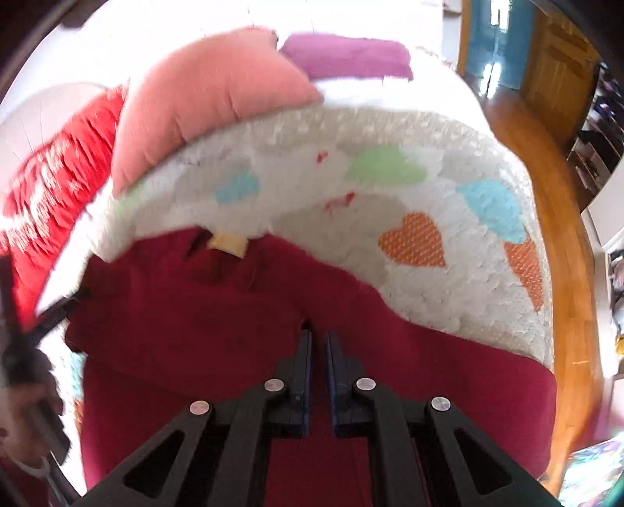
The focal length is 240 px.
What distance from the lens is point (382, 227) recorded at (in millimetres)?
194

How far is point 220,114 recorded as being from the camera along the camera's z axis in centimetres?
30.1

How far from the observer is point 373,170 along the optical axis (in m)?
0.232

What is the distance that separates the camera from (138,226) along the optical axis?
0.278m

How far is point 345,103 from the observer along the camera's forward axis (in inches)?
12.03

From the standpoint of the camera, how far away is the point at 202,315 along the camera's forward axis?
188 mm

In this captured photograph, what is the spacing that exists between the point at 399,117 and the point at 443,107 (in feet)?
0.352

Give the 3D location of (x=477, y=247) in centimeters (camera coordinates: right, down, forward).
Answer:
(14.6, -2.6, 17.8)

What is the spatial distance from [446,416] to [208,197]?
301mm

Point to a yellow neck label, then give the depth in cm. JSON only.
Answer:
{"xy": [227, 243], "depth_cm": 21.8}

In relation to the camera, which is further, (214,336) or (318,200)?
(318,200)

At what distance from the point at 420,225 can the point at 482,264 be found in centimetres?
6.7

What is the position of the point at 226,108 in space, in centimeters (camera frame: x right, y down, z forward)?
(-13.7, -26.8, 29.4)

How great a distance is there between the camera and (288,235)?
217 mm

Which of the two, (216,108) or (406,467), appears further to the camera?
(216,108)

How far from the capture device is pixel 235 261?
0.209 m

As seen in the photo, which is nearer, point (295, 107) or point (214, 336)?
point (214, 336)

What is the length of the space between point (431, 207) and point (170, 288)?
0.855ft

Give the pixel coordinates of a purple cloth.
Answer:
(346, 56)
